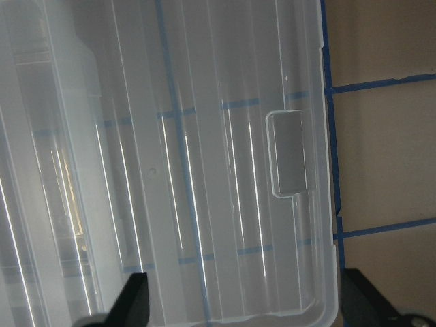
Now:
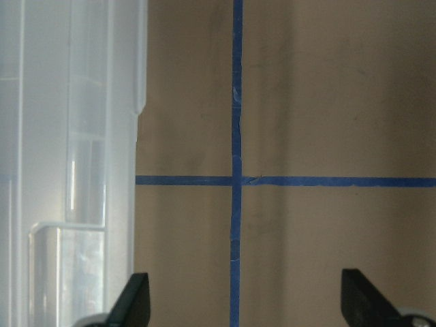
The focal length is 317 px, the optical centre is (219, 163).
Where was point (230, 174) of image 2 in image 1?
[172, 110]
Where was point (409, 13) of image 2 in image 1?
out of view
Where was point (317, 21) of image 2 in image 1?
out of view
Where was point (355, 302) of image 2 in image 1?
on the gripper
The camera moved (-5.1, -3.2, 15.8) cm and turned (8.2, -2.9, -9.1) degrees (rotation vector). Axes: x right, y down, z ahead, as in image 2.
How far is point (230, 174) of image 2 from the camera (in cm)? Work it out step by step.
Same point in image 1: (172, 110)
Lens distortion: small
Corrected for the turn = (172, 110) rotated by (-8.2, 2.9, 9.1) degrees = (194, 151)
Shift in x = 194 - 230 = -36 px
Pixels from centre = 194 - 219 = -25 px
Depth = (focal length × move right - pixels from centre × move ahead) / shift = (317 × (-5.1) - (-25) × 15.8) / (-36) = (-1616.7 - (-395)) / (-36) = -1221.7 / (-36) = 33.9 cm
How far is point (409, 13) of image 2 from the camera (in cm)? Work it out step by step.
Same point in image 1: out of view, so can't triangulate
Depth by eye ≈ 32.7 cm
